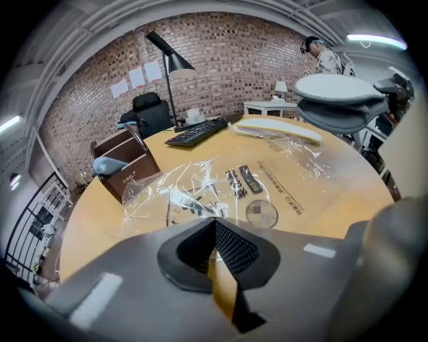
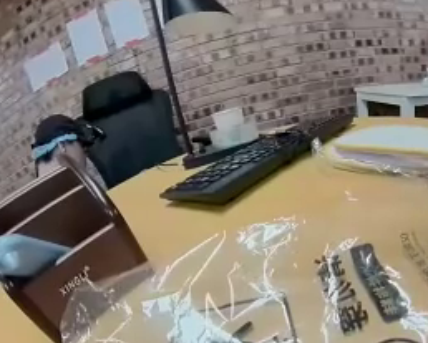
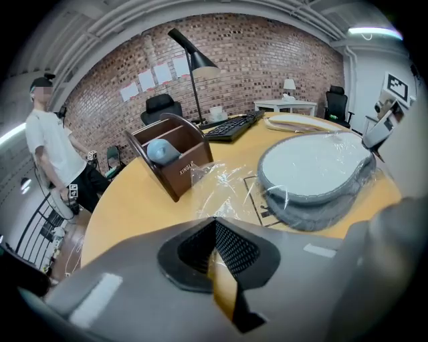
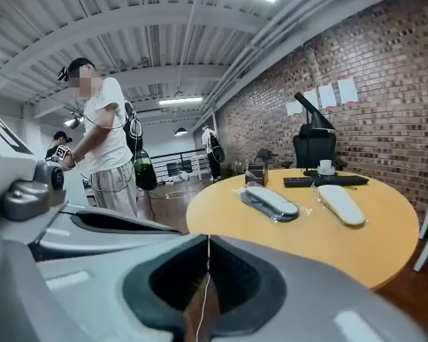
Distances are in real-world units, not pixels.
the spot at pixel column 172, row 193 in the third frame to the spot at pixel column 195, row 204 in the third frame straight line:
1.5 inches
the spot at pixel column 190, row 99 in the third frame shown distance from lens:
51.1 inches
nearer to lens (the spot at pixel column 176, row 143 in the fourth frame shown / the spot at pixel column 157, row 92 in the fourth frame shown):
The spot at pixel column 157, row 92 in the fourth frame shown
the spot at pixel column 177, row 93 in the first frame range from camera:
47.9 inches
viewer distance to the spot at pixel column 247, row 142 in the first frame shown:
10.2 inches
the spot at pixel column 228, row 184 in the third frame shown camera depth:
6.1 inches
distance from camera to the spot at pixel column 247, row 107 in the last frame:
120.6 inches
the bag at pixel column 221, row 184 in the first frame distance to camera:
6.0 inches
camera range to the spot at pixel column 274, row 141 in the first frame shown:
9.4 inches
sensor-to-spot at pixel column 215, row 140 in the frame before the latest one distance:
12.3 inches
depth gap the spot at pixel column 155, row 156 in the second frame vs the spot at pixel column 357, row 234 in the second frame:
46.6 inches
